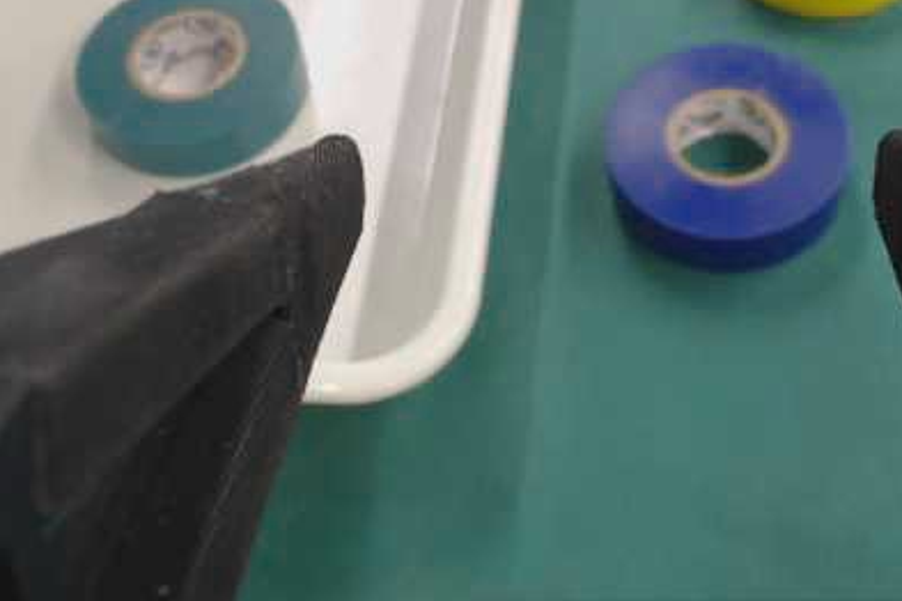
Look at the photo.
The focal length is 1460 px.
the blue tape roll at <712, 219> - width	72 millimeters
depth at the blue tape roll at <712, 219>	427 millimeters
